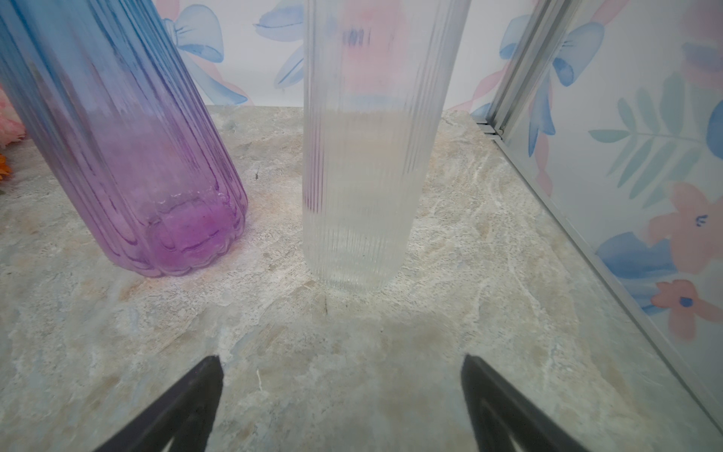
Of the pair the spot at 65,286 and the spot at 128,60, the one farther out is the spot at 65,286.
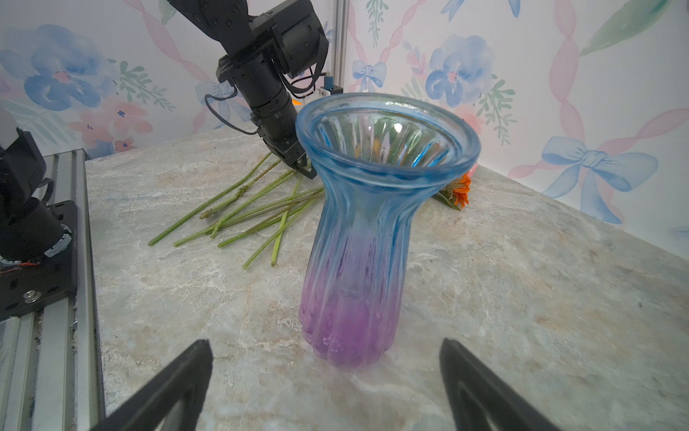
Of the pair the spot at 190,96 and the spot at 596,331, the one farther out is the spot at 190,96.
